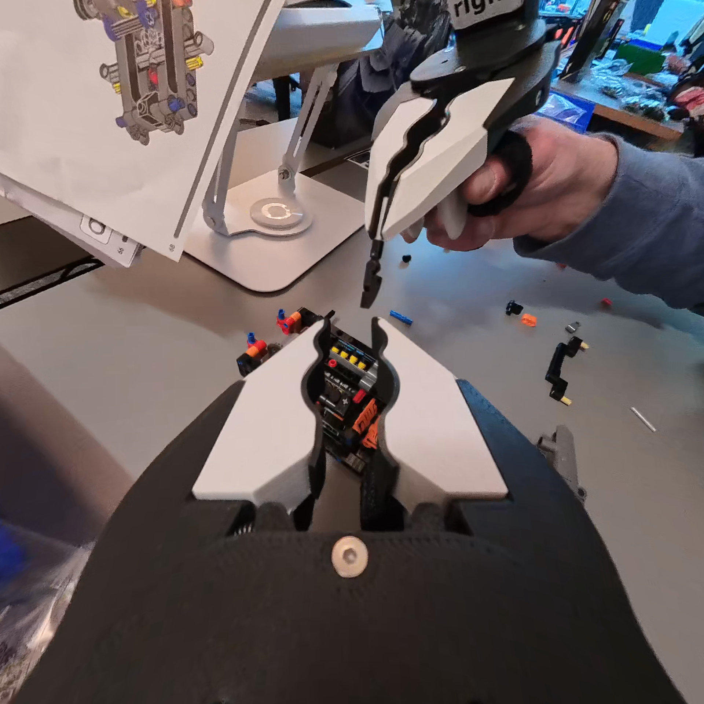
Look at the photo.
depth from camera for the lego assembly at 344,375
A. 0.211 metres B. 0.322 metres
A
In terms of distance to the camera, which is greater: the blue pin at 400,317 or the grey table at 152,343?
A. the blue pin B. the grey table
A
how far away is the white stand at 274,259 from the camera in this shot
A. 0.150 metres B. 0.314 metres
B
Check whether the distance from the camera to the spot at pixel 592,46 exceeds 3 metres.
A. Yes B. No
B
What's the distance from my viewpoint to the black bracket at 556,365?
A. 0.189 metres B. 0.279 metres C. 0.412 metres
B
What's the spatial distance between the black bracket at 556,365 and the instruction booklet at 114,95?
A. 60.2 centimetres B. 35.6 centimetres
B
